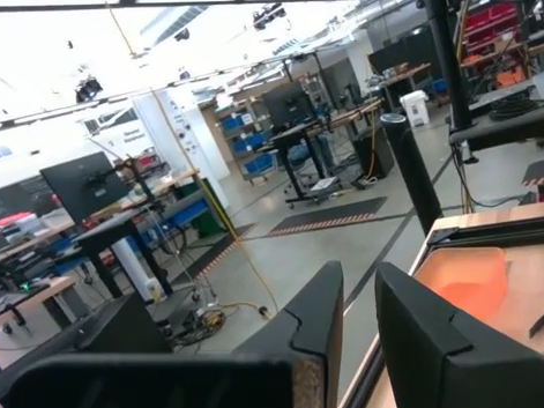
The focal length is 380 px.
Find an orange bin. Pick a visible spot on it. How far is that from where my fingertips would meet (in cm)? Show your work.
Where the fingertips would meet: at (360, 276), depth ~ 11.0 cm
Orange bin: at (462, 273), depth ~ 66.8 cm
Forward = object depth - fingertip depth = 66.8 - 11.0 = 55.8 cm
Right of the fingertips ~ 23.5 cm
Down from the fingertips ~ 9.2 cm
Total distance = sqrt(forward**2 + right**2 + down**2) = sqrt(55.8**2 + 23.5**2 + 9.2**2) = 61.2 cm
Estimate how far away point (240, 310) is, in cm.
287.5
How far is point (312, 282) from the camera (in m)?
0.088
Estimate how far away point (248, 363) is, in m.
0.035
